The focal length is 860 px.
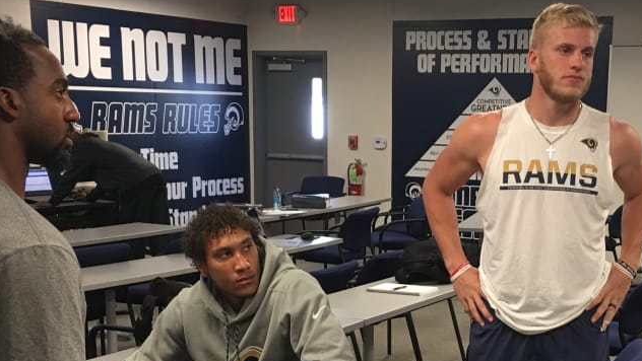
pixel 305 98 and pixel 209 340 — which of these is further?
pixel 305 98

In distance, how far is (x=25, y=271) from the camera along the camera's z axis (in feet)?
3.93

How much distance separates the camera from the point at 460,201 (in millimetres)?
8936

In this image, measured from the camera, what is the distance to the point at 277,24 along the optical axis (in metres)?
10.1

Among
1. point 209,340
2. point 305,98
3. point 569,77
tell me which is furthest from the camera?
point 305,98

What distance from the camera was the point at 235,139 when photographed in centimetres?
1013

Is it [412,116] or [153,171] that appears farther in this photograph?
[412,116]

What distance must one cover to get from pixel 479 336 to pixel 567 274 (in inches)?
12.0

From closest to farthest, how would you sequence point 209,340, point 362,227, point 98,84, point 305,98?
point 209,340
point 362,227
point 98,84
point 305,98

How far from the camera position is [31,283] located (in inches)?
47.3

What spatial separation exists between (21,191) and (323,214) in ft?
19.4

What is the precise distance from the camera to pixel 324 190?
28.1 ft

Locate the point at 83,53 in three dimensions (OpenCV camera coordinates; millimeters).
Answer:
(-2182, -1176, 8481)

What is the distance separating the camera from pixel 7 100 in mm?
1292

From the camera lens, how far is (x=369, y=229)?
649cm

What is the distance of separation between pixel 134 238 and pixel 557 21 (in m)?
4.18

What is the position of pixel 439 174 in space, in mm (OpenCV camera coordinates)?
(347, -17, 2498)

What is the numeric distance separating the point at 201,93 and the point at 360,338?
629cm

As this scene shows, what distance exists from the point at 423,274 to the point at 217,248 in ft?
6.20

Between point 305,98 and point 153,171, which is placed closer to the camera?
point 153,171

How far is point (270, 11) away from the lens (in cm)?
1010

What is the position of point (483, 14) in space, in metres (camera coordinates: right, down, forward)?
(1.67, -1.70, 8.79)

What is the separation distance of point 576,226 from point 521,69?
6.60 meters
